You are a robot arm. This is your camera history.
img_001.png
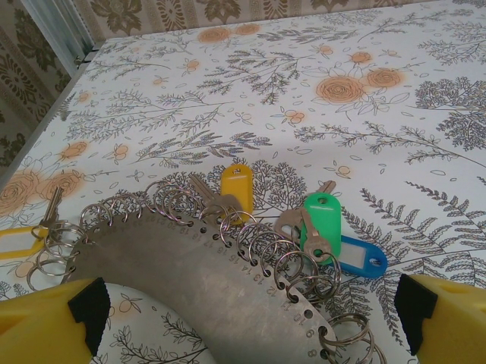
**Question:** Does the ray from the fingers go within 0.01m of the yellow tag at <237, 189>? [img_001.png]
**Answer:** no

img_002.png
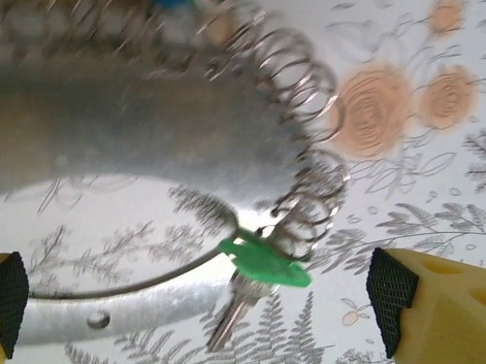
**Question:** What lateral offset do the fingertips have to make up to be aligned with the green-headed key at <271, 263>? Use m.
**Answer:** That's 0.031m to the right.

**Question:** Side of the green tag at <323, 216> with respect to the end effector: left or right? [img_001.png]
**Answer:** Right.

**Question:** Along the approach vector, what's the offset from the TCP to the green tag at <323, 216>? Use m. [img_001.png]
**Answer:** 0.077m forward.

